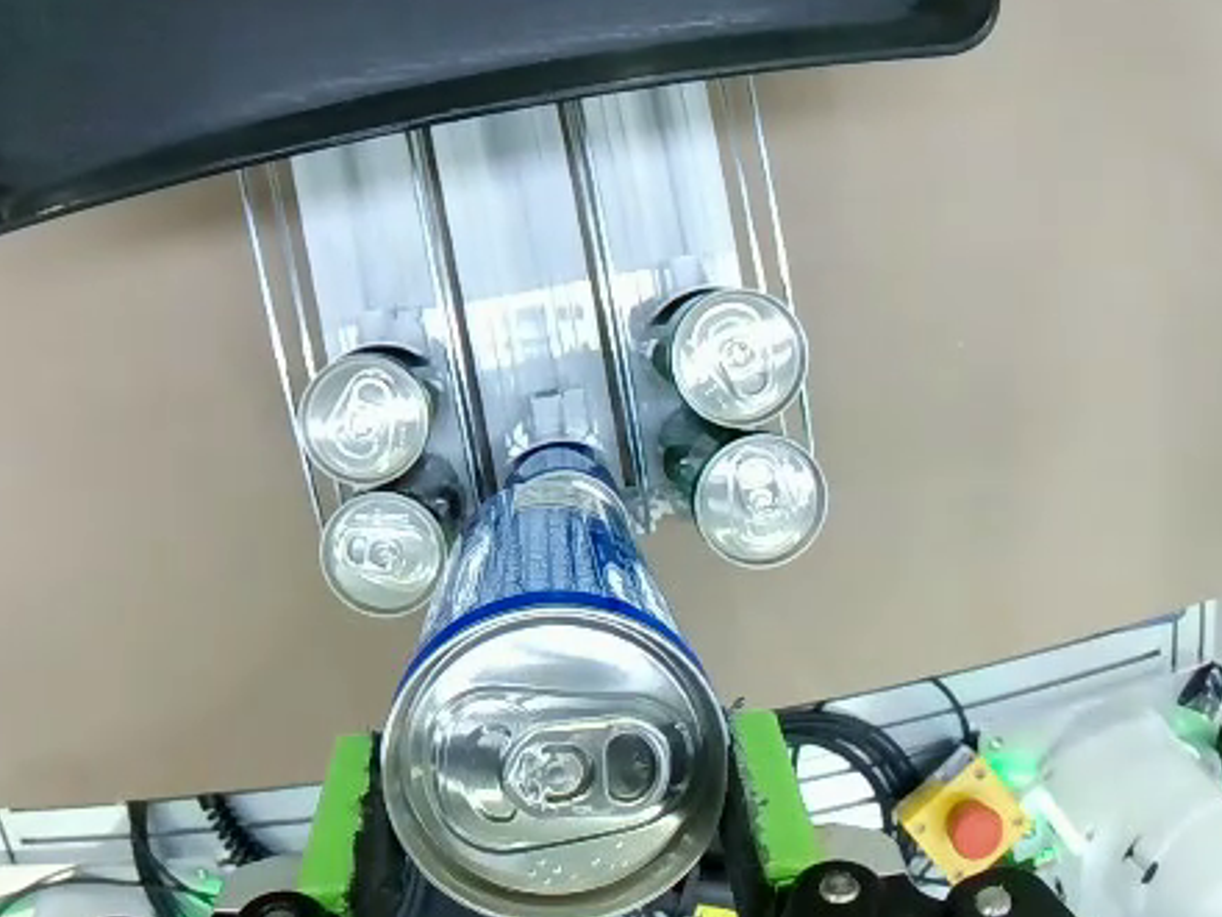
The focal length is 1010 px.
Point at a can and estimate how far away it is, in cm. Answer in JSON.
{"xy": [556, 726], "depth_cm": 13.4}
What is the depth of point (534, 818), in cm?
13.4
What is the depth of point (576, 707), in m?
0.134
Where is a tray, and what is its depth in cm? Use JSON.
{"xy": [176, 4], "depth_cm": 31.6}
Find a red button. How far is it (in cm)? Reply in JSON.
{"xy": [976, 832], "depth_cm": 59.2}
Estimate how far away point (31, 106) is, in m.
0.325
